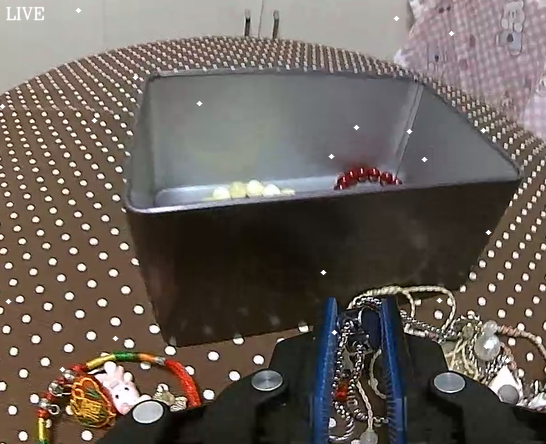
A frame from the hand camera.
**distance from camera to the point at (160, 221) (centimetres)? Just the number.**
10.1

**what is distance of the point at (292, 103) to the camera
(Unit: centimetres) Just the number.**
18.6

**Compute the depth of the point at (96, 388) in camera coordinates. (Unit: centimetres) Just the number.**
11.6

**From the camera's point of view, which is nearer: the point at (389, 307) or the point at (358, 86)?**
point at (389, 307)

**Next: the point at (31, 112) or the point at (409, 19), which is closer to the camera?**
point at (31, 112)

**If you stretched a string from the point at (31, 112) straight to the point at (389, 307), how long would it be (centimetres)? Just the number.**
30.3

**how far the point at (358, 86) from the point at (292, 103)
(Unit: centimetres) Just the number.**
3.5

